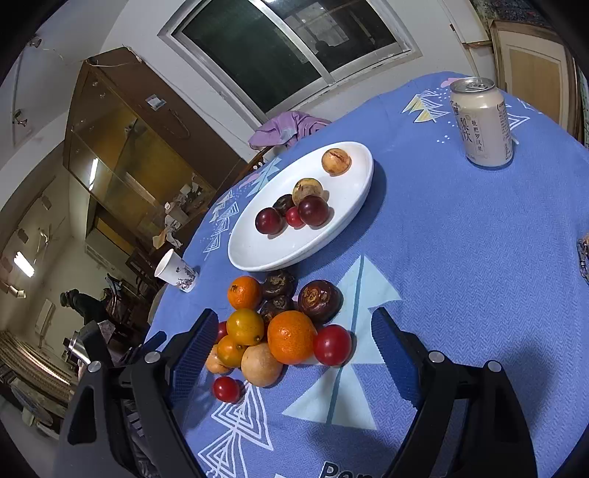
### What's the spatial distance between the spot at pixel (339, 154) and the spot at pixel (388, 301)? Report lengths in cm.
Roughly 23.2 cm in a straight line.

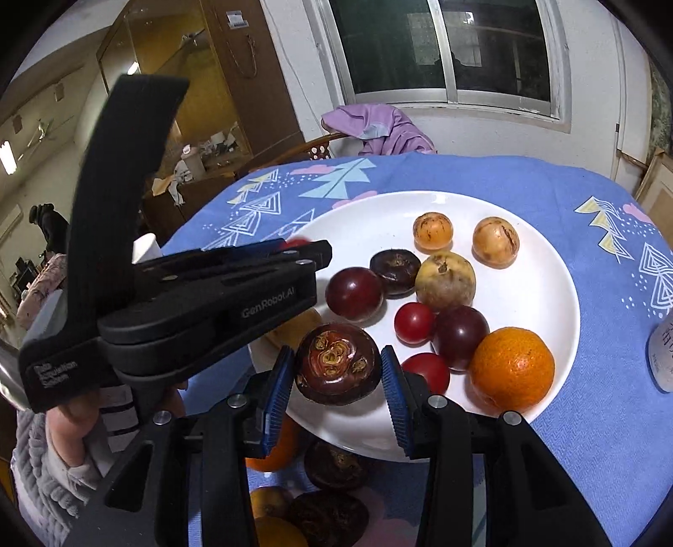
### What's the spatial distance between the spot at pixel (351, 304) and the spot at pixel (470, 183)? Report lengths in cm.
Roughly 27.4 cm in a straight line.

